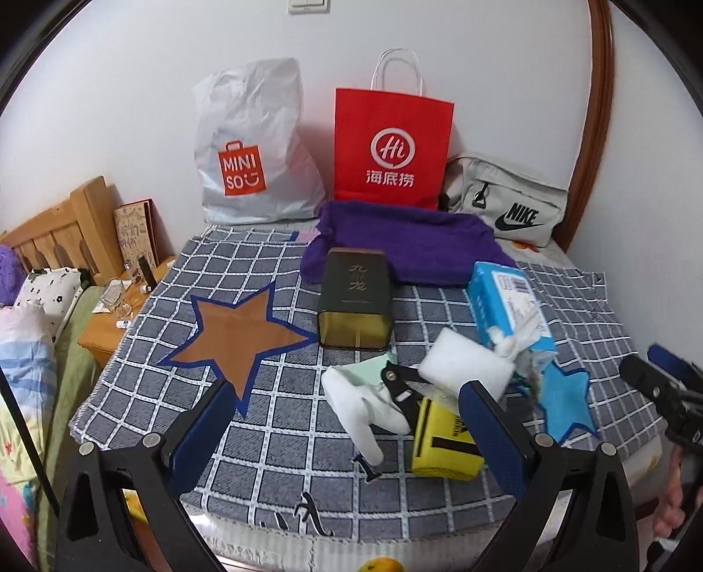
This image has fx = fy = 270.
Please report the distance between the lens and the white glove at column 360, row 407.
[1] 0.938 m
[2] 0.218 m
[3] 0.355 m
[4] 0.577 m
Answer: 2
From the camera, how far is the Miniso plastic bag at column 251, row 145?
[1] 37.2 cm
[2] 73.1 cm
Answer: 1
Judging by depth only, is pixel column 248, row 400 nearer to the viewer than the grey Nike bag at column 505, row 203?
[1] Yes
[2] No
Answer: 1
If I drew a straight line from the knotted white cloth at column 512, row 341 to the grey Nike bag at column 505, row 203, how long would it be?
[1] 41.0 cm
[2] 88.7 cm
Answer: 1
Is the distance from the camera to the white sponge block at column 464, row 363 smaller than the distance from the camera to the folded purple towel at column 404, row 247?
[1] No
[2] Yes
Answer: 2
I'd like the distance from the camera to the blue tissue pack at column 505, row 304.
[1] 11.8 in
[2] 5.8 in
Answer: 1
